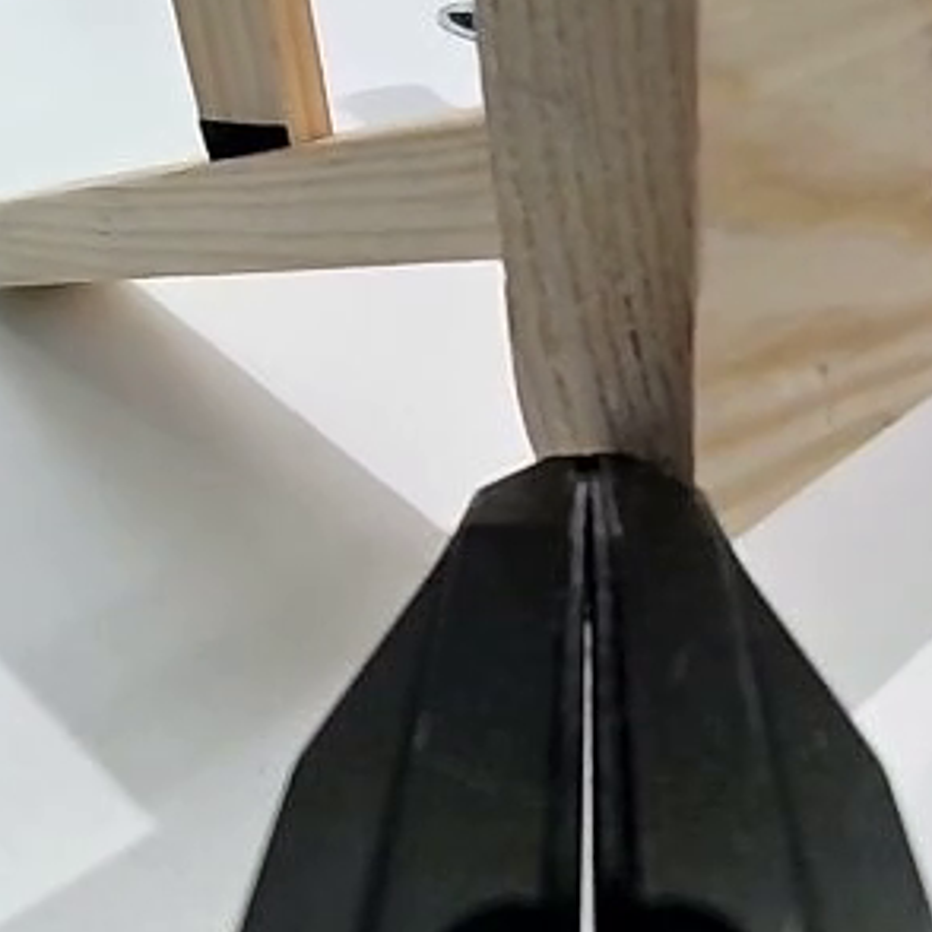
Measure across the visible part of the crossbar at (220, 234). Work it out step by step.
Real size ≈ 2.0 cm
Opposite edges: (208, 162), (227, 274)
Size in pixels = √((227 - 208)² + (274 - 162)²) = 114 px
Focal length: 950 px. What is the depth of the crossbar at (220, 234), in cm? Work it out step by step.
Depth = focal length · real size / size in pixels = 950 · 2.0 / 114 = 16.7 cm
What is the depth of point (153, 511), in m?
0.196
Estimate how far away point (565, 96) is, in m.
0.083
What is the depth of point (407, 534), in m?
0.204
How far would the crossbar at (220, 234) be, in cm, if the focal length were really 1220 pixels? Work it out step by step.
Depth = focal length · real size / size in pixels = 1220 · 2.0 / 114 = 21.4 cm
